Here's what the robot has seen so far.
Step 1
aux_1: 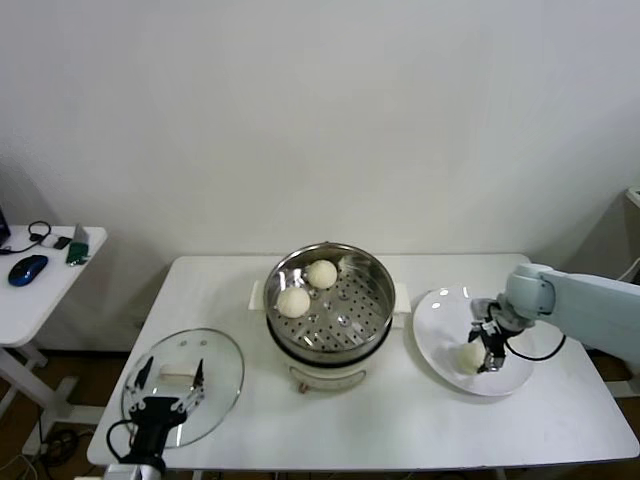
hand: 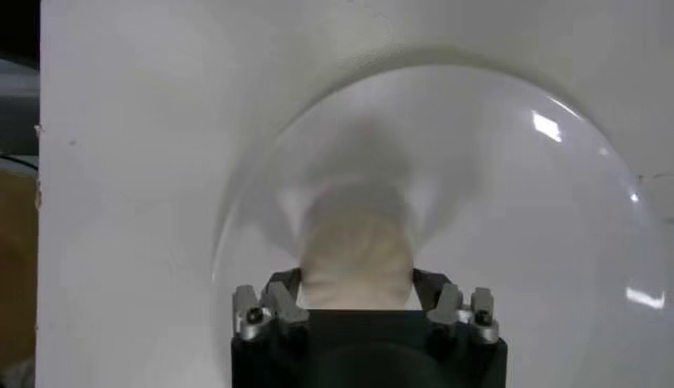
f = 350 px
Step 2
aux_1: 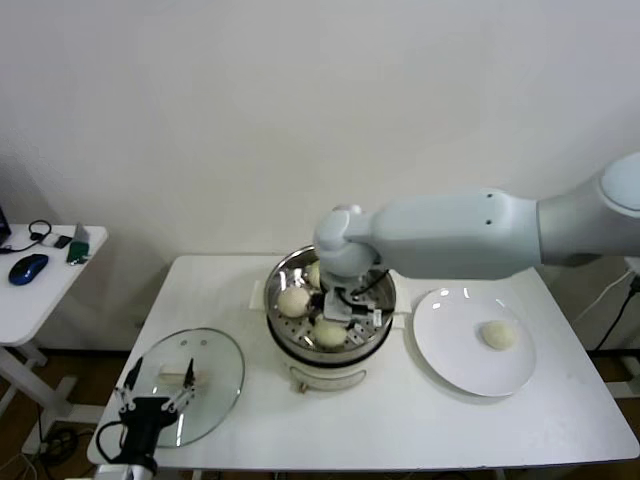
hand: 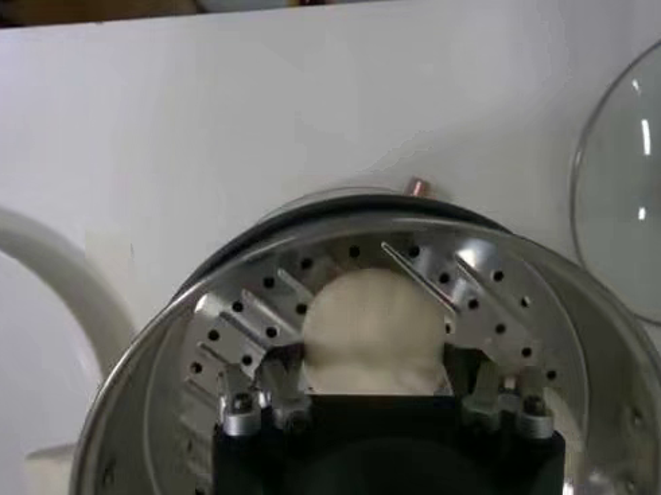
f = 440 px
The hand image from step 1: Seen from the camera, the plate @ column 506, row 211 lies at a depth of 25.5 cm.
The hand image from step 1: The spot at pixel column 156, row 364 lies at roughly 24.7 cm from the camera.
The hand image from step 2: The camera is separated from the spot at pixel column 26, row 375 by 40.6 cm.
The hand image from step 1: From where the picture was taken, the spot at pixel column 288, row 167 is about 22.9 cm away.
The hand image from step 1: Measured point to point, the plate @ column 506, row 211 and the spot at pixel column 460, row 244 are 4.2 cm apart.
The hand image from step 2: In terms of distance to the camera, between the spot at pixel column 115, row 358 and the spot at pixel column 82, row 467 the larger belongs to the spot at pixel column 115, row 358.
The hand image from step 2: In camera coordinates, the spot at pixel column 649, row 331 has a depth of 42.8 cm.
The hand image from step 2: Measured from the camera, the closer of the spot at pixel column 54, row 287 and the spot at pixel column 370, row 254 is the spot at pixel column 370, row 254.
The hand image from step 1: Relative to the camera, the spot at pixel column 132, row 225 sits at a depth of 24.5 cm.
